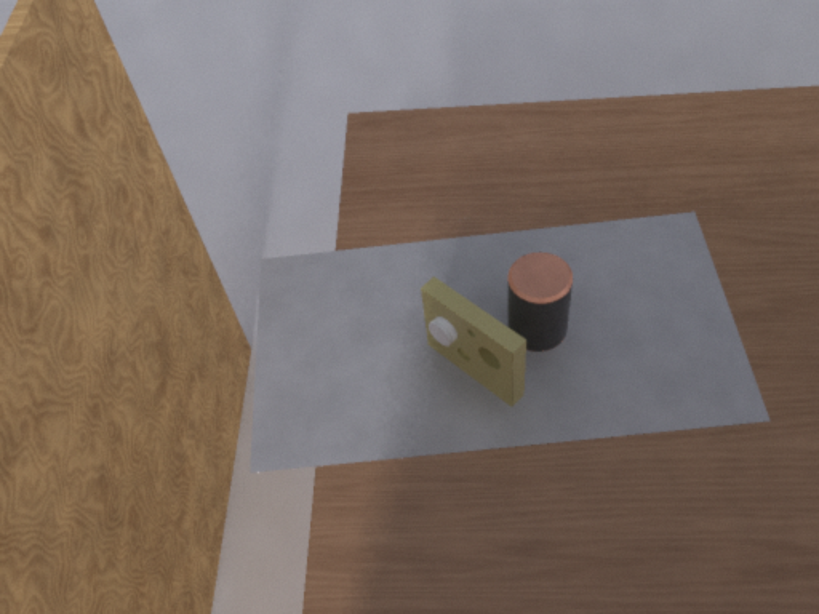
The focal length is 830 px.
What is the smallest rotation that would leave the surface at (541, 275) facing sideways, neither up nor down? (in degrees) About 90°.
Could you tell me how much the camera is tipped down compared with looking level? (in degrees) About 54°.
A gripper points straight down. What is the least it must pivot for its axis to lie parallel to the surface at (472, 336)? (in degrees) About 1°.
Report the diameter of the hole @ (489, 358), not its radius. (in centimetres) About 3.3 centimetres.
